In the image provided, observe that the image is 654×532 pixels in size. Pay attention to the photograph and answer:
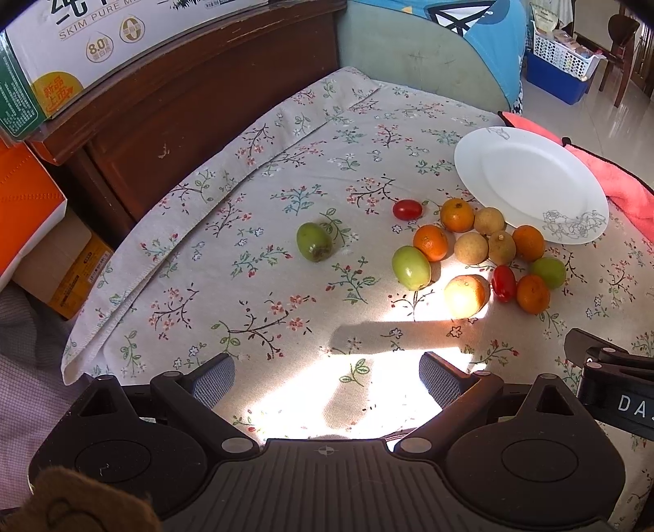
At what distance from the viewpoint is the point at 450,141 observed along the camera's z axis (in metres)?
0.347

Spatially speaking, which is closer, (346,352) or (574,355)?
(574,355)

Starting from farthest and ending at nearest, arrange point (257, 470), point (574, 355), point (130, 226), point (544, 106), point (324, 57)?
point (544, 106)
point (324, 57)
point (130, 226)
point (574, 355)
point (257, 470)

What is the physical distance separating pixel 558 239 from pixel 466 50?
33.4 centimetres

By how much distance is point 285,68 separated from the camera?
347 mm

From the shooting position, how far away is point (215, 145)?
313mm

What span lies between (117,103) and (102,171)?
6.8 cm

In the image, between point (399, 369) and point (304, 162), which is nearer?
point (399, 369)

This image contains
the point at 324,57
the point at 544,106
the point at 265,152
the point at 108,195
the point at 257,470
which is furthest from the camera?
the point at 544,106

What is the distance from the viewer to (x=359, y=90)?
1.391 ft

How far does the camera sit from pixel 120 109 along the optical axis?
0.181 meters

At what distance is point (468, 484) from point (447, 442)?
17 millimetres

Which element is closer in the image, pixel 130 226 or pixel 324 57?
pixel 130 226

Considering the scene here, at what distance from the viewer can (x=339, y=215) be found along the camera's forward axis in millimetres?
284

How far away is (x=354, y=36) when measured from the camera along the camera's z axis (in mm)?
407

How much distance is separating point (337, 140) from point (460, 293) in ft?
0.837

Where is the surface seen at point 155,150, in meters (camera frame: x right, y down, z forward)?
(-0.172, -0.132, 0.249)

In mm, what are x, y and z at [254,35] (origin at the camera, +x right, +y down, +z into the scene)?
(-84, -282, 257)

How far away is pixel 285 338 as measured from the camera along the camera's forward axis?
0.743 ft

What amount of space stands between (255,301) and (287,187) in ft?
0.457

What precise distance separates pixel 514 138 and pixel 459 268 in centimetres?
24.1

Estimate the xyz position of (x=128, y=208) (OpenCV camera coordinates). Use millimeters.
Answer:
(-202, -76, 256)

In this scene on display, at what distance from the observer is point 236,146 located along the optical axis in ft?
1.012
